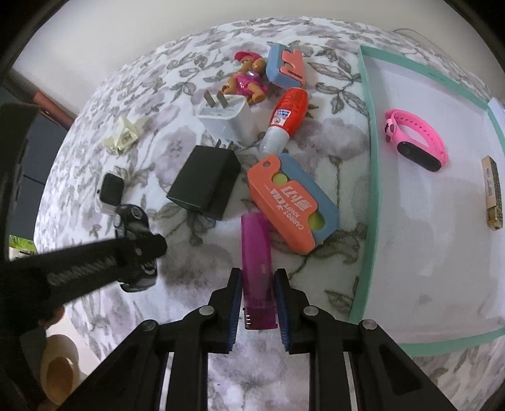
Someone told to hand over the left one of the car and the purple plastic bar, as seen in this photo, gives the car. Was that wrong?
no

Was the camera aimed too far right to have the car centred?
yes

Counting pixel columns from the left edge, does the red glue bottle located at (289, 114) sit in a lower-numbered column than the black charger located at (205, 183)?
no

